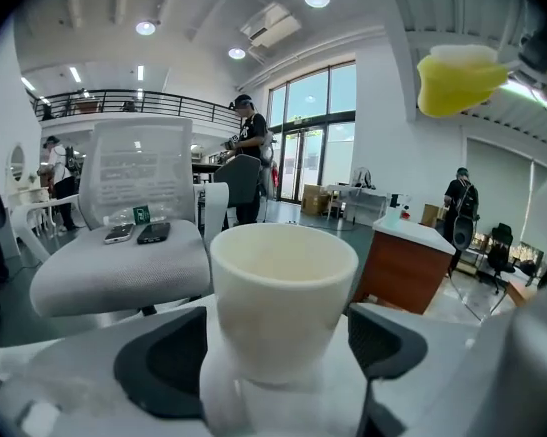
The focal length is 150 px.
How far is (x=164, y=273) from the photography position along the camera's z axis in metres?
0.232

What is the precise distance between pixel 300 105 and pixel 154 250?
17.742ft

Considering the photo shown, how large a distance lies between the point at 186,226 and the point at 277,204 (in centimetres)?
402.3

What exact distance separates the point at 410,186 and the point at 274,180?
12.155 feet

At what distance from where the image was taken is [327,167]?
12.789 feet

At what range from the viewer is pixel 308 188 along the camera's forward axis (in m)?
3.522

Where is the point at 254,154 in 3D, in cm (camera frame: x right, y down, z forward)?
(-20.2, -68.3, 155.4)

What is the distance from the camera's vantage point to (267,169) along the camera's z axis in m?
1.703

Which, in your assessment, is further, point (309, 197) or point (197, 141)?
point (197, 141)

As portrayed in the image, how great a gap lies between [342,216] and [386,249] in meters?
3.092

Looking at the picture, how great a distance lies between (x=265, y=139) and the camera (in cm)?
154.8

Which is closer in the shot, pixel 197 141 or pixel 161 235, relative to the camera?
pixel 161 235

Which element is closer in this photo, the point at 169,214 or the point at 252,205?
the point at 169,214

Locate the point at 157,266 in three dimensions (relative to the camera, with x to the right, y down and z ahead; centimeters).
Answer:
(-21.9, 8.6, 23.6)

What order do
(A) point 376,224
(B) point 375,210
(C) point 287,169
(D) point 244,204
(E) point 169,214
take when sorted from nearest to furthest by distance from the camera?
(E) point 169,214
(A) point 376,224
(D) point 244,204
(B) point 375,210
(C) point 287,169

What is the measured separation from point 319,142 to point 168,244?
4.543m

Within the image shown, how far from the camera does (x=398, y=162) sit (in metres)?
2.426

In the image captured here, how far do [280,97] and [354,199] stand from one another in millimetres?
4398

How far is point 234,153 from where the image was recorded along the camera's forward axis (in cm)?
151.7

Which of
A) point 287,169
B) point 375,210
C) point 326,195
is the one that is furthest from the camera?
point 287,169

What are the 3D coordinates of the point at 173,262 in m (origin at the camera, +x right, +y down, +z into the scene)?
(-0.198, 0.084, 0.260)

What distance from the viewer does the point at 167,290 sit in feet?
0.731

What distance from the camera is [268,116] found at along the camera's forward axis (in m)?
4.971
